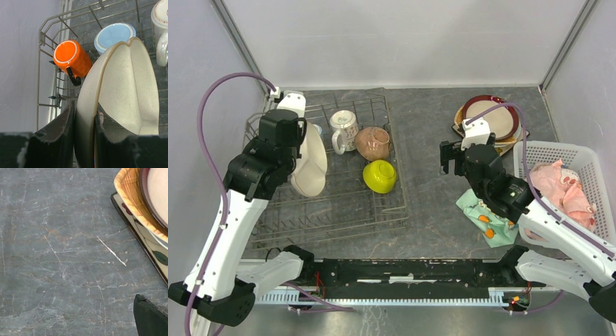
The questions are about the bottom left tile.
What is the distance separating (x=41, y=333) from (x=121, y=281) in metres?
0.15

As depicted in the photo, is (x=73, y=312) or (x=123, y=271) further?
(x=123, y=271)

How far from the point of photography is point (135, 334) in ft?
1.20

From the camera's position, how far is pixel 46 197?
45.0 centimetres

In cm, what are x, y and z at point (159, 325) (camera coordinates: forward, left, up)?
(10.9, -3.3, -3.2)

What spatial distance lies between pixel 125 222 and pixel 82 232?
7.2cm

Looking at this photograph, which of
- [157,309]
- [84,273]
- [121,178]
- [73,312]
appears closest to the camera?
[157,309]

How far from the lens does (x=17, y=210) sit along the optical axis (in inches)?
17.13

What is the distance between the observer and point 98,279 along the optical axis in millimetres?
395

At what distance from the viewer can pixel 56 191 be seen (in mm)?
457

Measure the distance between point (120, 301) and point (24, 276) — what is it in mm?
155

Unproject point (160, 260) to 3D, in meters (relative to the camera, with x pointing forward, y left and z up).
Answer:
(0.397, -0.119, -0.015)

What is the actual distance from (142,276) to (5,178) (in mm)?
301

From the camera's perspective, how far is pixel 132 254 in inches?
16.44

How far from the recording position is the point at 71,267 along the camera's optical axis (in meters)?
0.40

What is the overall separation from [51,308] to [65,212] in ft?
0.56

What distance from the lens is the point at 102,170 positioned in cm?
48.3

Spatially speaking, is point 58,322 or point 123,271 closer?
point 58,322

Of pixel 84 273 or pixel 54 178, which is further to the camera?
pixel 54 178

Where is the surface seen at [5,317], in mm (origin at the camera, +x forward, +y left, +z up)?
(359, 117, -98)

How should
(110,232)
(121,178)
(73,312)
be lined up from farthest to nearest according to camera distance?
(110,232)
(73,312)
(121,178)

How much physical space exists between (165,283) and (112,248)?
10.0cm

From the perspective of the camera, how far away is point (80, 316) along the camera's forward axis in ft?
1.21
